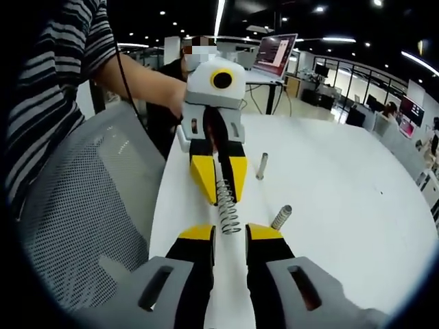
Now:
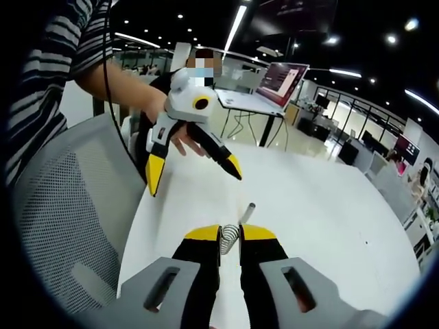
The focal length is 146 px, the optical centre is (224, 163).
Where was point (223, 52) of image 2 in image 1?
[214, 37]
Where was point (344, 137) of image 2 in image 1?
[349, 103]
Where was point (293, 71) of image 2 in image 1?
[284, 42]
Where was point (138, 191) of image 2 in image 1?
[160, 167]
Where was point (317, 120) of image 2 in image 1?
[320, 90]
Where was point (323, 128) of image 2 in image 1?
[327, 96]
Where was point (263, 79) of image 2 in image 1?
[257, 54]
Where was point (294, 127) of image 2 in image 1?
[298, 99]
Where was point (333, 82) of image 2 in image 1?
[329, 50]
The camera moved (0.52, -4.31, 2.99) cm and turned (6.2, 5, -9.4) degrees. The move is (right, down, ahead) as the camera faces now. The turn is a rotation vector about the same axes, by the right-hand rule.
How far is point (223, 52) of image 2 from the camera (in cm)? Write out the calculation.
Match in image 1: (214, 37)
Lens distortion: too large to triangulate
Depth ≈ 406.5 cm
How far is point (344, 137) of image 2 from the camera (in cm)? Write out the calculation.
Match in image 1: (349, 103)
Lens distortion: too large to triangulate
Depth ≈ 361.5 cm
